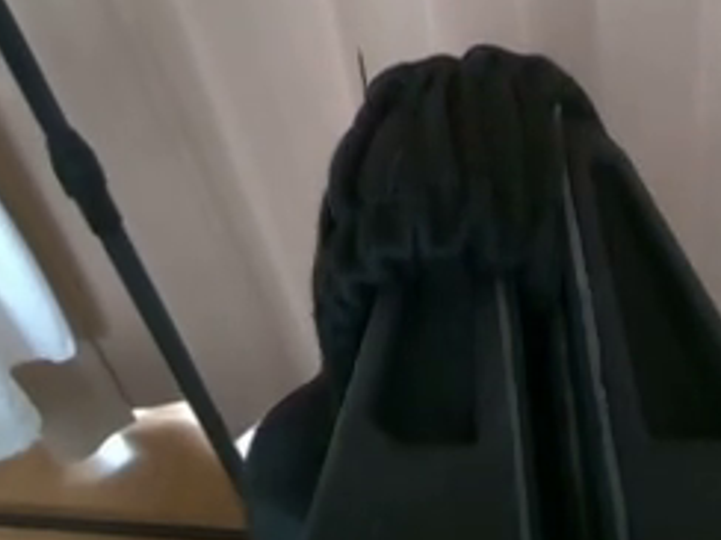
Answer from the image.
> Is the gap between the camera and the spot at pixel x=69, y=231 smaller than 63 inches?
yes
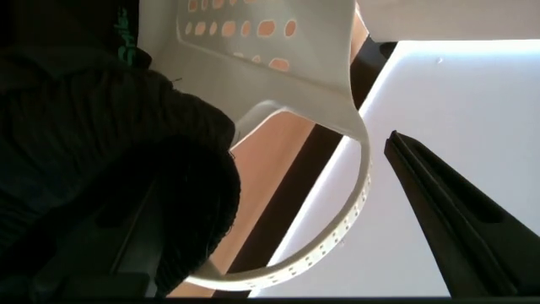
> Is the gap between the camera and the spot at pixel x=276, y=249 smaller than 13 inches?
no
